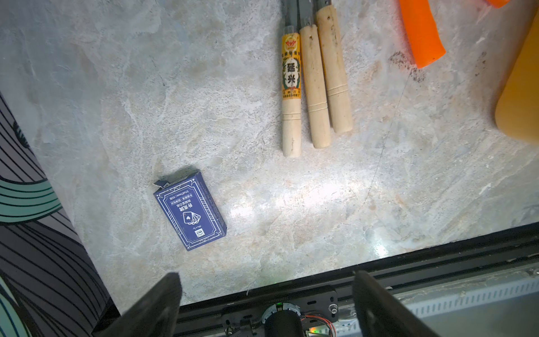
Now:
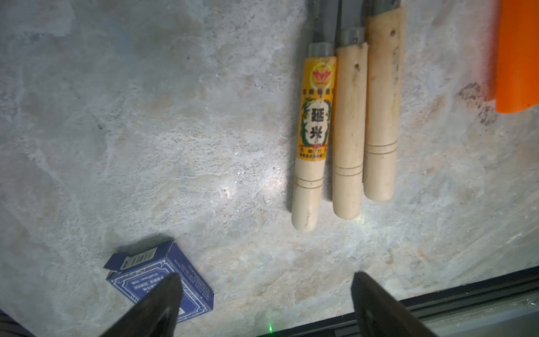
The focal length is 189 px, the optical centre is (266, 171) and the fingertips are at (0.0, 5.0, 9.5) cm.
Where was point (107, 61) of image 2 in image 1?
[173, 45]
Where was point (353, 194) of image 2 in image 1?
[323, 124]
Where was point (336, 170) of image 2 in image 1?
[309, 109]
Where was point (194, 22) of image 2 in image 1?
[220, 23]
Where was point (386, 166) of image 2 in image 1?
[342, 102]
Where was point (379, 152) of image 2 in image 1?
[335, 92]
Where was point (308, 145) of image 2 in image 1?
[287, 88]
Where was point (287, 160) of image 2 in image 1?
[277, 108]
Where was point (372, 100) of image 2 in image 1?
[325, 59]
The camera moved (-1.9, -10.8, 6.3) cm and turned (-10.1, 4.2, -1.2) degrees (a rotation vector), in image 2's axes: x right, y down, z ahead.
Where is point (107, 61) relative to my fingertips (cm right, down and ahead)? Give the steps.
In image 1: (173, 45)
Lens distortion: small, but non-square pixels can throw off triangulation
Estimated depth: about 11.7 cm
Right of the camera: about -9.8 cm
Down from the camera: about -6.4 cm
From the fingertips = (right, down, depth) - fingertips = (-9.8, -6.4, 11.7) - (0.0, 5.0, 9.5) = (-9.8, -11.4, 2.2) cm
Between the fingers? no
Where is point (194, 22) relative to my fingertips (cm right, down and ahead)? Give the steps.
In image 1: (220, 23)
Lens distortion: small, but non-square pixels can throw off triangulation
Estimated depth: about 11.4 cm
Right of the camera: about -4.3 cm
Down from the camera: about -8.4 cm
From the fingertips = (right, down, depth) - fingertips = (-4.3, -8.4, 11.4) - (0.0, 5.0, 9.5) = (-4.3, -13.4, 1.9) cm
Between the fingers? no
